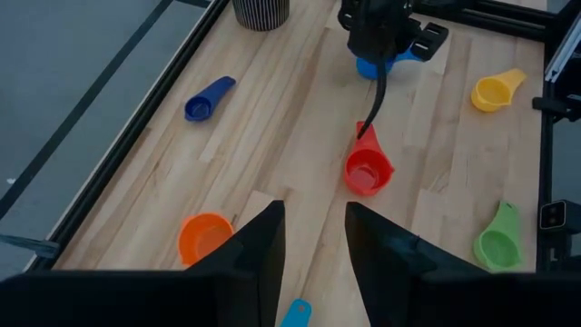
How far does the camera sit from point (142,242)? 48.4 centimetres
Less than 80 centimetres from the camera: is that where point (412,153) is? Yes
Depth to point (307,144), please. 55.3 centimetres
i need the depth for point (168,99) 59.8 centimetres
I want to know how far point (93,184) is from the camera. 51.2 centimetres
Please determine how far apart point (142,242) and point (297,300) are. 27.2 centimetres
